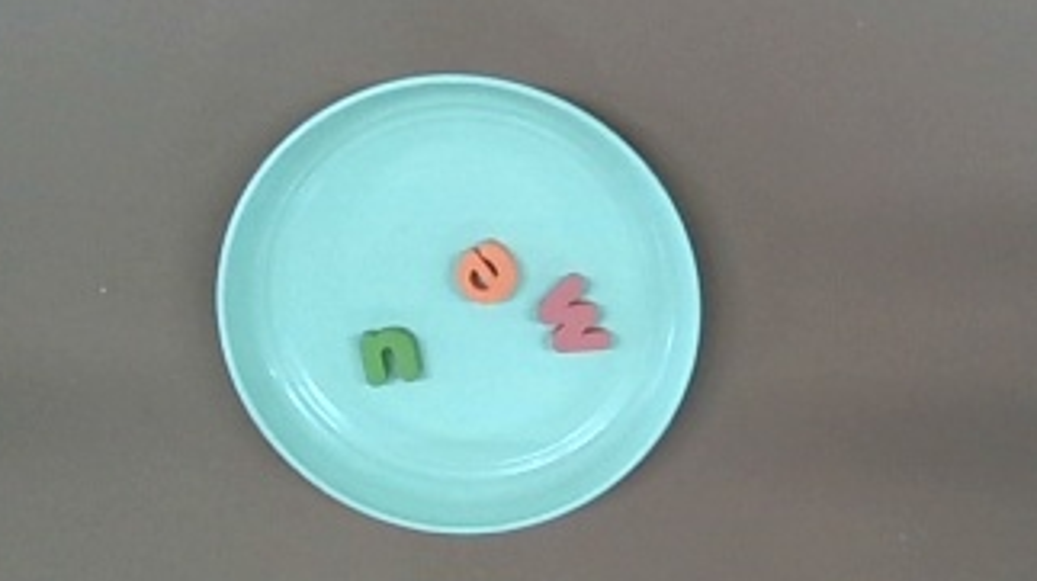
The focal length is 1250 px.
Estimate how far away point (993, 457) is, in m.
0.566
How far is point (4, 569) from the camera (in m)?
0.564
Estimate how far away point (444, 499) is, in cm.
54.9
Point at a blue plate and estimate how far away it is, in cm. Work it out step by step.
Pixel: (425, 402)
Opposite edges: (219, 303), (698, 303)
Size in pixels = 698 − 219 = 479 px
Real size ≈ 19.7 cm
Distance = focal length × real size ÷ size in pixels = 1250 × 19.7 ÷ 479 = 51.4 cm
